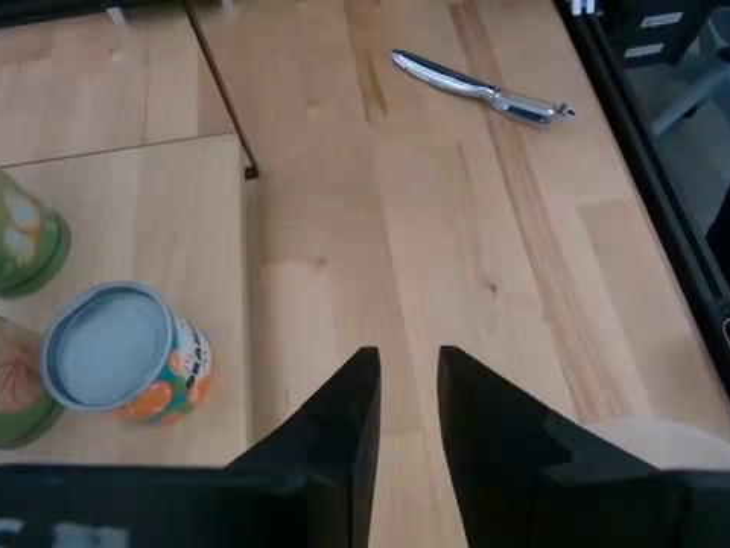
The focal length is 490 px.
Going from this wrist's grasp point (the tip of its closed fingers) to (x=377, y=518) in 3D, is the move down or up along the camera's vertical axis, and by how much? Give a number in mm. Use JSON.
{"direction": "down", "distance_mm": 123}

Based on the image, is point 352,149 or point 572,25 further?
point 572,25

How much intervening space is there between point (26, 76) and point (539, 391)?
0.52 metres

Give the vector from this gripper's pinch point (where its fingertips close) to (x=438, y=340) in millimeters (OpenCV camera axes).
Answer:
(40, 24, 219)

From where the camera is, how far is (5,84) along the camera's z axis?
1.494 ft

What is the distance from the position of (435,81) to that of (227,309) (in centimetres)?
26.1

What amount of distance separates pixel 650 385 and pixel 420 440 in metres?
0.15

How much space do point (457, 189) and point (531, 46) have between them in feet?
0.55

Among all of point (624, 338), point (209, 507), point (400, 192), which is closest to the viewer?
point (209, 507)

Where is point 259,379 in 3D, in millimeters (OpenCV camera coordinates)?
(-70, 70, 325)

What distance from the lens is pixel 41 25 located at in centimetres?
48.6

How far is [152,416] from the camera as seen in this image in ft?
0.81

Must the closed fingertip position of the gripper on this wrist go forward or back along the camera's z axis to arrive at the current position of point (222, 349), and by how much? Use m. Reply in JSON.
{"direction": "forward", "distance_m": 0.177}

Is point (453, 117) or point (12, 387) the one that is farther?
point (453, 117)

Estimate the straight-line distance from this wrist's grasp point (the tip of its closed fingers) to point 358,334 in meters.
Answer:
0.23

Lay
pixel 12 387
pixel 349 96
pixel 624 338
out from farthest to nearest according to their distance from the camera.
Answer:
1. pixel 349 96
2. pixel 624 338
3. pixel 12 387

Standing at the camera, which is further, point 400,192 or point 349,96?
point 349,96

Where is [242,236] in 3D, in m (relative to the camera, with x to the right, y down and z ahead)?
(-0.079, -0.024, 0.318)

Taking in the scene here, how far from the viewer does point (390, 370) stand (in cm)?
32.2

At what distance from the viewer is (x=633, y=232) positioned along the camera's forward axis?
0.35m

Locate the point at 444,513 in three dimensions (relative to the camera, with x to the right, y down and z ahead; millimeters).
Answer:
(47, 140, 286)

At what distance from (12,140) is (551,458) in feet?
1.68

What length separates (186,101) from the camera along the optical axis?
43.2 cm

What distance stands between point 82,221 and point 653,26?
64.6cm

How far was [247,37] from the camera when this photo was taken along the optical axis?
0.46 m

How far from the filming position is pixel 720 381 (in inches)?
12.23

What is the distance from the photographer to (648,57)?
0.63 metres
